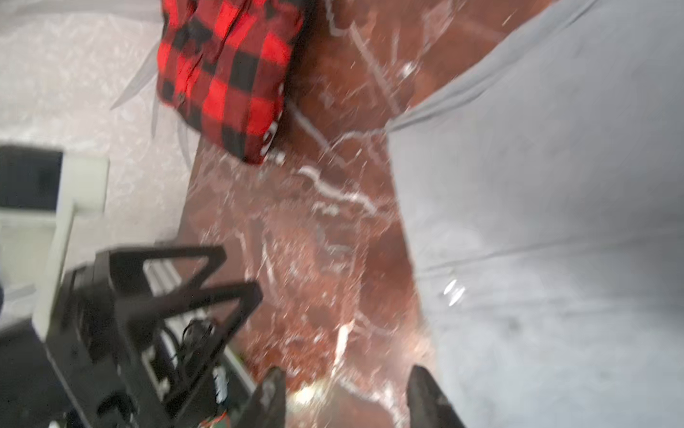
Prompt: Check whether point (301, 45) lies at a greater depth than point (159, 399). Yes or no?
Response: Yes

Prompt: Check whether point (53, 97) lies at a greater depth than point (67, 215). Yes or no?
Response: Yes

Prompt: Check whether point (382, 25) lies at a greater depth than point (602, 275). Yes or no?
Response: Yes

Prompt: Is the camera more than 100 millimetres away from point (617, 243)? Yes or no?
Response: Yes

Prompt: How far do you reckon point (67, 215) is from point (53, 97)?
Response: 432 millimetres or so.

